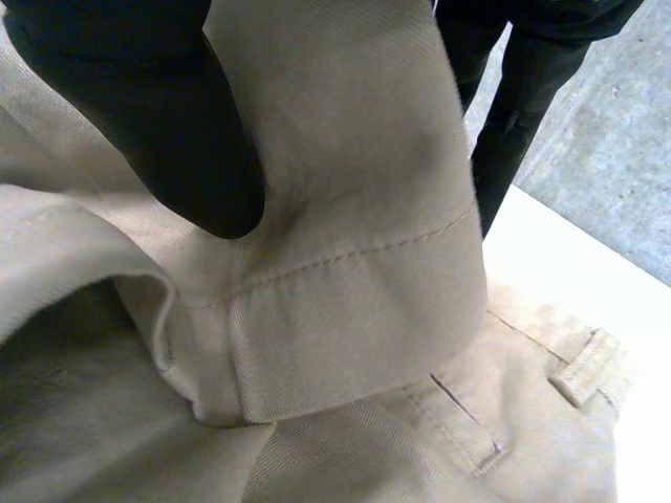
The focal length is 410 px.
- What is the distance between the camera and the point at (657, 111)?
(1) 18 inches
(2) 11 inches
- (1)
- What's the z-distance of the point at (513, 225) from the camera?
(1) 10 inches
(2) 19 inches
(3) 5 inches
(4) 34 inches
- (2)
- Need the closer of the point at (644, 81) and the point at (545, 165) to the camera.
(1) the point at (644, 81)
(2) the point at (545, 165)
- (1)
- How far does the point at (630, 100) lie from the point of view of this shot?
(1) 29 inches
(2) 18 inches
- (2)
- distance from camera to the point at (641, 85)?
(1) 11 inches
(2) 28 inches
(3) 18 inches
- (3)
- What's the 3D distance the point at (561, 112) to the point at (657, 111)?
(1) 8 inches
(2) 18 inches
(3) 4 inches
(4) 38 inches
- (3)
- How far is the point at (561, 112) from where the picture was taken?
(1) 12 inches
(2) 20 inches
- (2)
